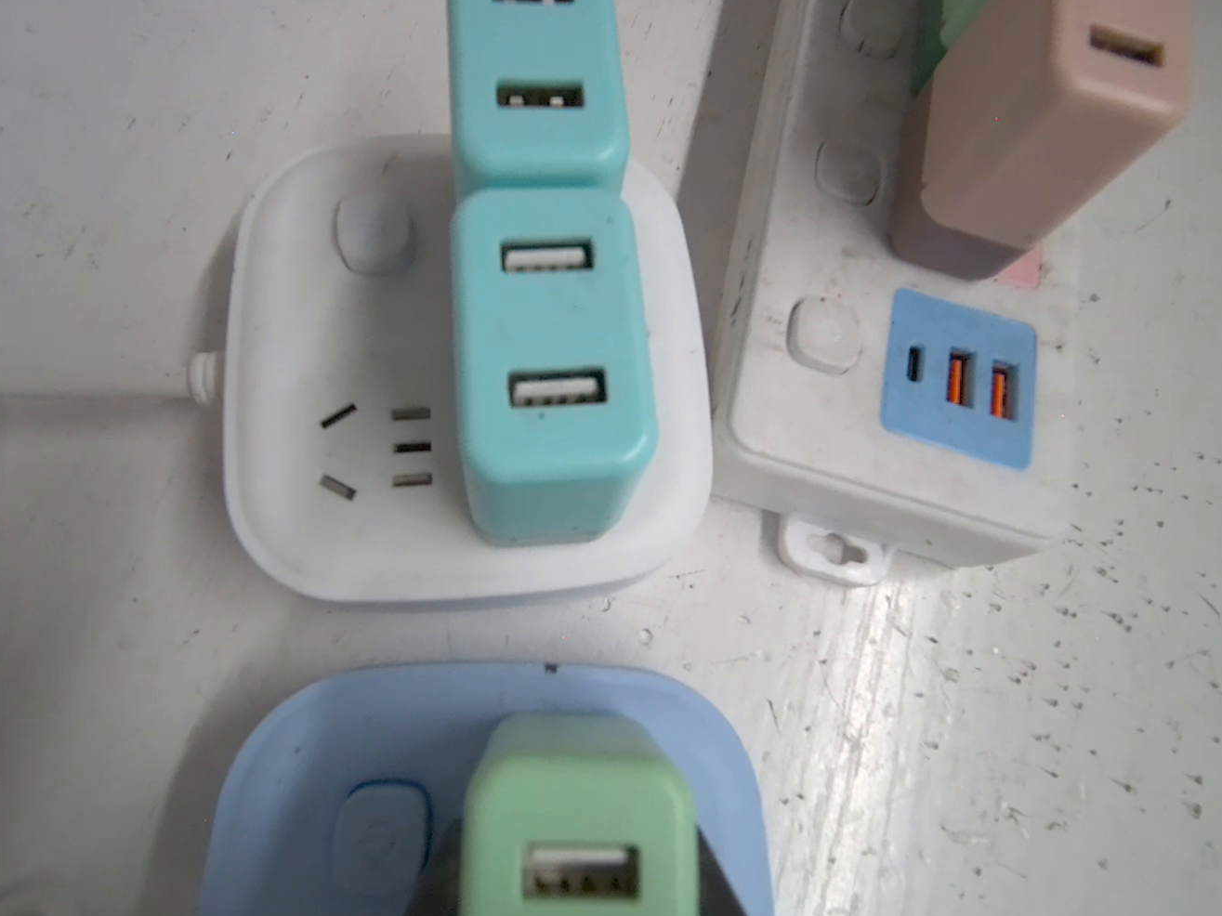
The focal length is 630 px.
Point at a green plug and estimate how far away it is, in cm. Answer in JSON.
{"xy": [580, 892], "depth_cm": 6.9}
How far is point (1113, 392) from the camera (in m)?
0.175
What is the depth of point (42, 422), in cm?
14.8
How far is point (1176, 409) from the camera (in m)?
0.176
